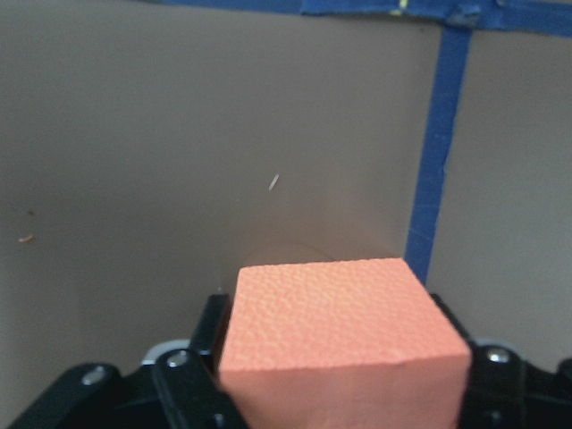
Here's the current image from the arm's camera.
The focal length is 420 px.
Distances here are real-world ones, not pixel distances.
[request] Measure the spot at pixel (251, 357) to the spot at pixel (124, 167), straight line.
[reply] 3 inches
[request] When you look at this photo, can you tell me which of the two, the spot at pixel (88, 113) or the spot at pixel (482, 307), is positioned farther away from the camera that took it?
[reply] The spot at pixel (482, 307)
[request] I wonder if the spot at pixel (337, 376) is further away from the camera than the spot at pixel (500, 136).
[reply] No
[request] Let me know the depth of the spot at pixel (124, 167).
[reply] 6 inches
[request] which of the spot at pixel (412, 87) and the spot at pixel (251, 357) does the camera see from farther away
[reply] The spot at pixel (412, 87)
